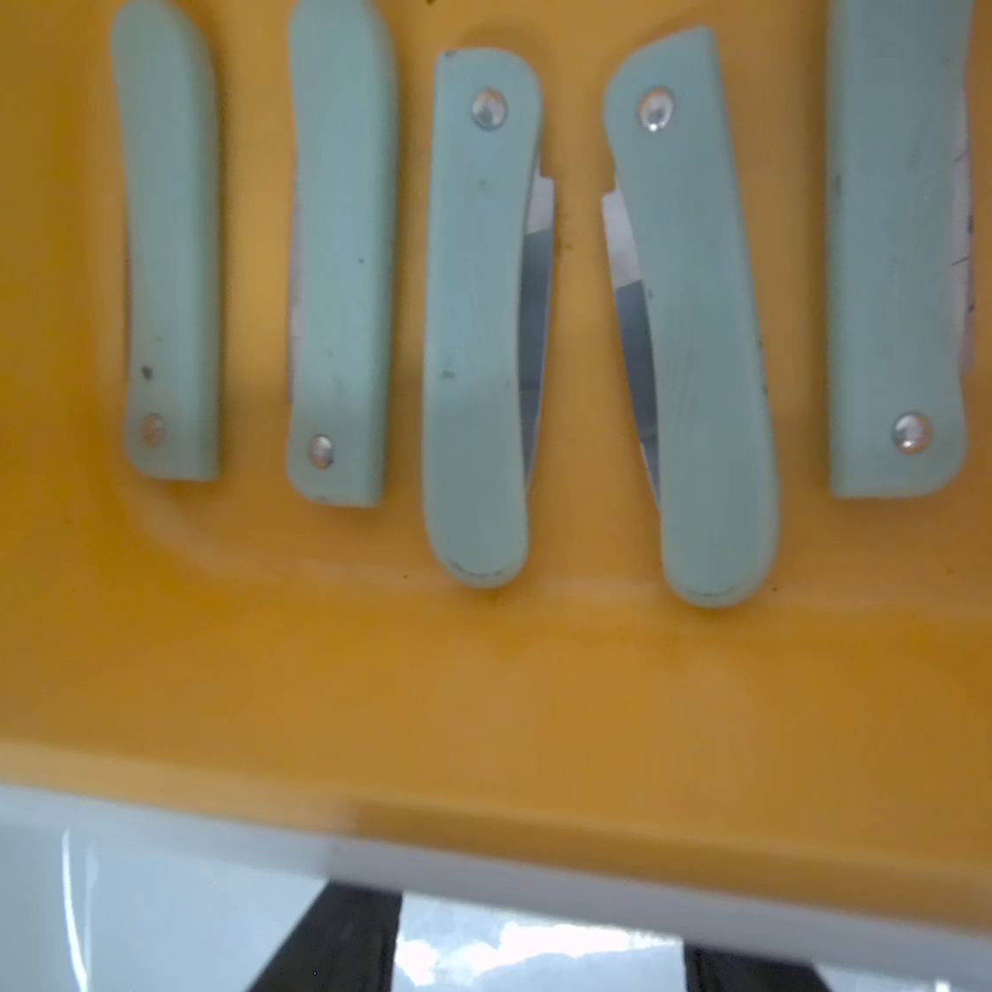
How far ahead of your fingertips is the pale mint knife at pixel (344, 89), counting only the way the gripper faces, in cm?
The pale mint knife at pixel (344, 89) is 7.3 centimetres ahead.
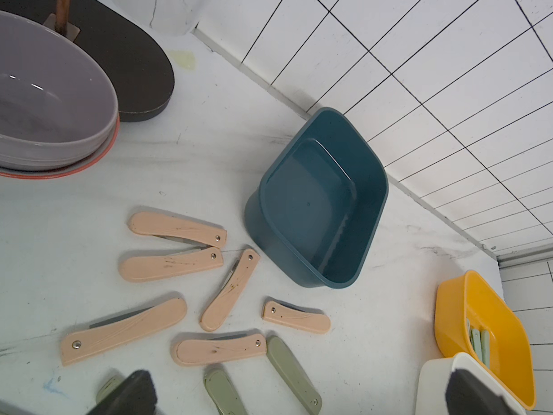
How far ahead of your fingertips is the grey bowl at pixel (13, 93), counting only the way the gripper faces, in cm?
The grey bowl at pixel (13, 93) is 19.4 centimetres ahead.
